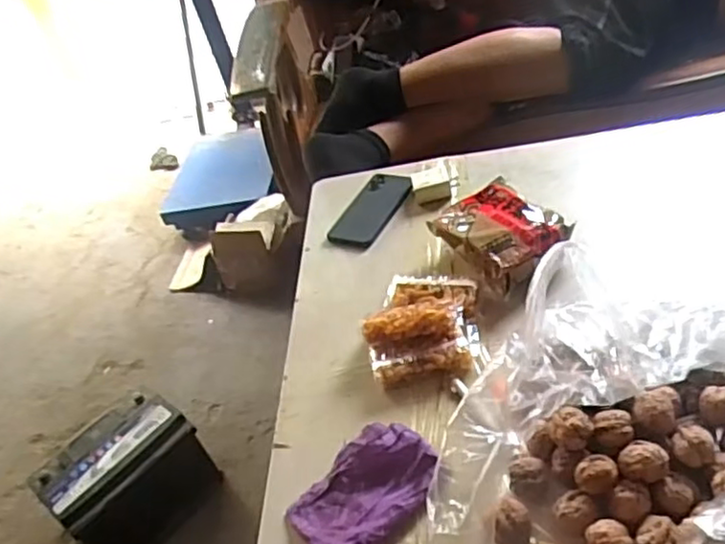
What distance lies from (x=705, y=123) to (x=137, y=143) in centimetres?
169.0

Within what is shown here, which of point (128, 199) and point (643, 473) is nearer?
point (643, 473)

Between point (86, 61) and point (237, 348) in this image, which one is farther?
point (86, 61)

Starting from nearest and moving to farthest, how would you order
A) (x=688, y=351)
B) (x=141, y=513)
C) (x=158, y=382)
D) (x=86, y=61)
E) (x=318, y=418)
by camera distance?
(x=688, y=351) → (x=318, y=418) → (x=141, y=513) → (x=158, y=382) → (x=86, y=61)

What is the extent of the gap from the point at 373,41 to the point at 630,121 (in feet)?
2.147

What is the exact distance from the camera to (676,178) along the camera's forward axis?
94.1 cm

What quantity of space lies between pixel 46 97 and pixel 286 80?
1.225m

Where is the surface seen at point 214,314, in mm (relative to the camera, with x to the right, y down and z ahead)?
(-329, 95, 1542)

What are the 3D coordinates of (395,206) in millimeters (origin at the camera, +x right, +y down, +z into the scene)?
(48, -95, 992)

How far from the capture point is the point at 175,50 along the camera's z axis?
227.1 centimetres

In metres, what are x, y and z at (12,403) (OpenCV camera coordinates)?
(-0.727, 0.275, 1.475)

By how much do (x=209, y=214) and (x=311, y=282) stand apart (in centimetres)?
86.2

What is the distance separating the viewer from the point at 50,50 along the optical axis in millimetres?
2225

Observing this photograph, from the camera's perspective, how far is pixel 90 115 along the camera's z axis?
2.312m

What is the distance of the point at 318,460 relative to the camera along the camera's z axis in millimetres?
720

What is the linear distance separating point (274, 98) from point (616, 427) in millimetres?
948

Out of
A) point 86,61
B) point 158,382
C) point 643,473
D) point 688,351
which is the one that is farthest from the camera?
point 86,61

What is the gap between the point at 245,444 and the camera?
131.0 cm

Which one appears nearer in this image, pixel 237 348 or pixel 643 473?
pixel 643 473

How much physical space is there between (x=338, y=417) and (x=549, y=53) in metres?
0.765

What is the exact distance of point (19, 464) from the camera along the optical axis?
1.357 metres

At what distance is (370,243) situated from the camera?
0.940m

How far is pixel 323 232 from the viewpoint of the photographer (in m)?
0.981
